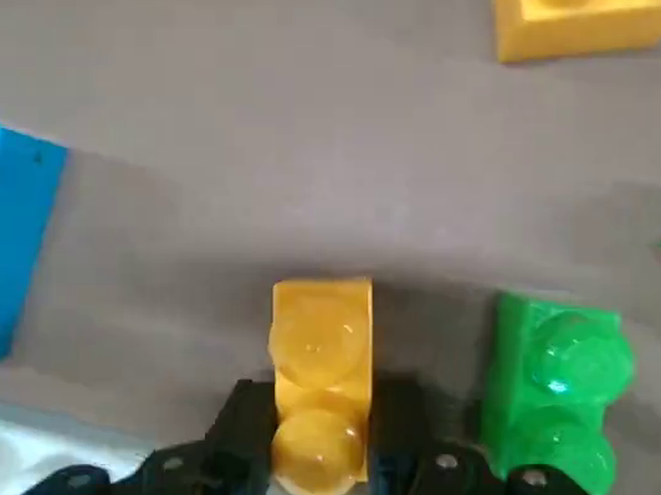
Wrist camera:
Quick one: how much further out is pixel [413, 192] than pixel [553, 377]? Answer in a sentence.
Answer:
It's 5.4 cm deeper.
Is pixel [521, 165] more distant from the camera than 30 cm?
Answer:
no
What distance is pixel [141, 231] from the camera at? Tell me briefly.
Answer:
Around 20.6 cm.
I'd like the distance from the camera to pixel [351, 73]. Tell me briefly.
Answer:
Somewhere near 19.8 cm.
